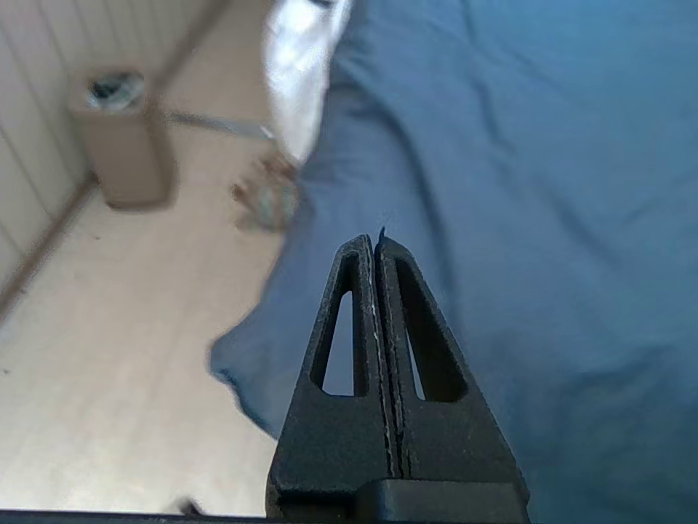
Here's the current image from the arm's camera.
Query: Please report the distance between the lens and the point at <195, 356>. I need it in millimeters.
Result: 1033 millimeters
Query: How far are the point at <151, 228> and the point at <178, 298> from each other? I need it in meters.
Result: 0.264 meters
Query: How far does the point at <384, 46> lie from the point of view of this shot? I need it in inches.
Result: 21.9 inches
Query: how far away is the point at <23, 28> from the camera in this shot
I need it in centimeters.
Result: 99.6 centimeters
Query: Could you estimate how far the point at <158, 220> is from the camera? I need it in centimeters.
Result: 129.4 centimeters
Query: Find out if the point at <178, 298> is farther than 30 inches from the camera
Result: yes
